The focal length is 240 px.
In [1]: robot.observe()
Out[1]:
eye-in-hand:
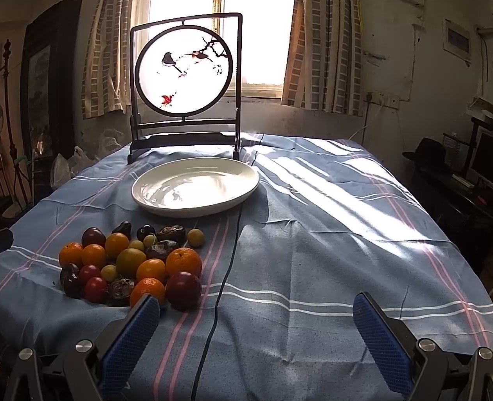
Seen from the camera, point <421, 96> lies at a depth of 112.6 centimeters.
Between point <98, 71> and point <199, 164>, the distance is 119.0 centimeters.
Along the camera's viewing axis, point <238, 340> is 18.8 centimeters out.
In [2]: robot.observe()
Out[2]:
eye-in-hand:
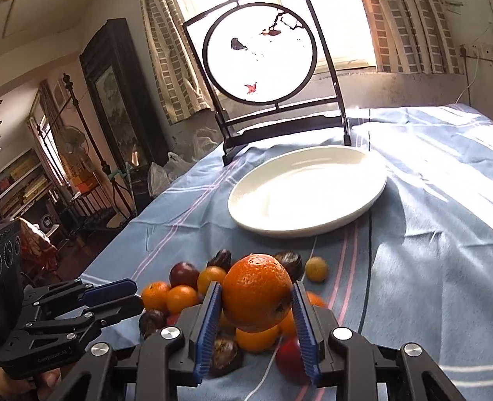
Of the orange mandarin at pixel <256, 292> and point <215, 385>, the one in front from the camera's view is the orange mandarin at pixel <256, 292>.
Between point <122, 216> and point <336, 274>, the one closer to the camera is point <336, 274>.
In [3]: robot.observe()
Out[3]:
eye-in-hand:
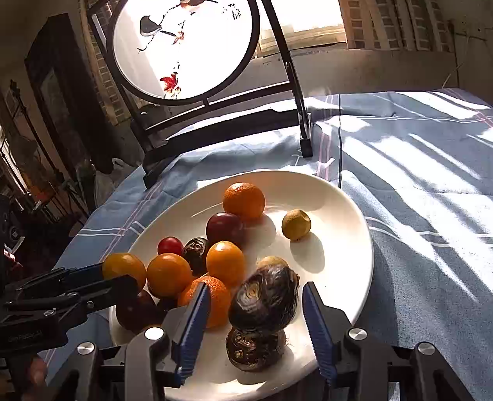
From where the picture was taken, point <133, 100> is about 47.1 centimeters away.
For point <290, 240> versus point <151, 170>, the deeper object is point <151, 170>.
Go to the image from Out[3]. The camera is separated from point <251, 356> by 13.0 centimeters.
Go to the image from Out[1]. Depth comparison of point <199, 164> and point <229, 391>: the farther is point <199, 164>.
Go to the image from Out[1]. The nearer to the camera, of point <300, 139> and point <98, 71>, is point <300, 139>.
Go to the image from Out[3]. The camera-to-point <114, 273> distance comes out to 17.1 centimeters.
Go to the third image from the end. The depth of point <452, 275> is 24.5 centimeters.
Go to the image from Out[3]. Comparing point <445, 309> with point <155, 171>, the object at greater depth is point <155, 171>.
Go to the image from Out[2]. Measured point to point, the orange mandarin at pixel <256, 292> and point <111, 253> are 46.9 centimeters apart.
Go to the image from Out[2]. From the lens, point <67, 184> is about 288.8 centimeters away.
